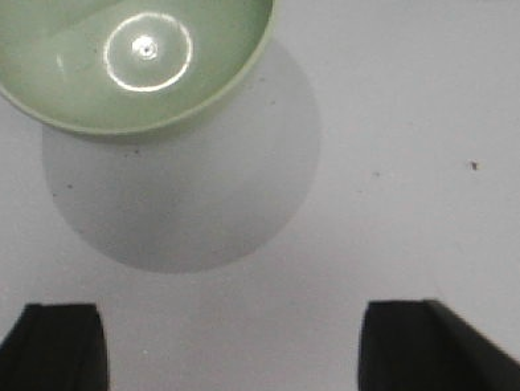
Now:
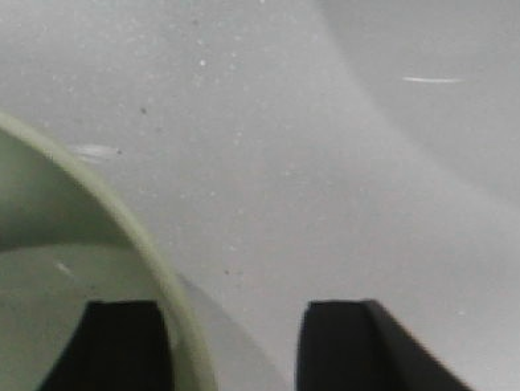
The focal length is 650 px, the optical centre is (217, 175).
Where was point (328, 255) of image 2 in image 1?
[320, 4]
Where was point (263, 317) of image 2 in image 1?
[287, 30]
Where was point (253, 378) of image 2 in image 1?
[281, 56]
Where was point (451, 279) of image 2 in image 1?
[378, 15]
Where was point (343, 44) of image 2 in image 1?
out of view
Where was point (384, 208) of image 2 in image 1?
out of view
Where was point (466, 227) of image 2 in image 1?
out of view
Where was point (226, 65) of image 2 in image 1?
out of view
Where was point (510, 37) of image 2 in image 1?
out of view
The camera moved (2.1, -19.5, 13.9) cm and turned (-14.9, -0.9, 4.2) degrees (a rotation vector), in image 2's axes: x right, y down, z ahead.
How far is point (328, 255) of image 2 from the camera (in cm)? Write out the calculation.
Same point in image 1: (320, 4)
Lens distortion: small
Without the rotation = (320, 4) rotated by (14.9, 0.9, -4.2) degrees = (322, -204)
Disparity in y = -204 - 255 = -459 px
Pixels from centre = -204 - 175 = -379 px
Depth = (focal length * move down - pixels from centre * move ahead) / disparity = (650 * (-19.5) - (-379) * 13.9) / (-459) = (-12675 - (-5268.1)) / (-459) = -7406.9 / (-459) = 16.1 cm
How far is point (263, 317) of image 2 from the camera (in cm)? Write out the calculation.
Same point in image 1: (287, 30)
Lens distortion: small
Without the rotation = (287, 30) rotated by (14.9, 0.9, -4.2) degrees = (286, -169)
Disparity in y = -169 - 317 = -486 px
Pixels from centre = -169 - 175 = -344 px
Depth = (focal length * move down - pixels from centre * move ahead) / disparity = (650 * (-19.5) - (-344) * 13.9) / (-486) = (-12675 - (-4781.6)) / (-486) = -7893.4 / (-486) = 16.2 cm
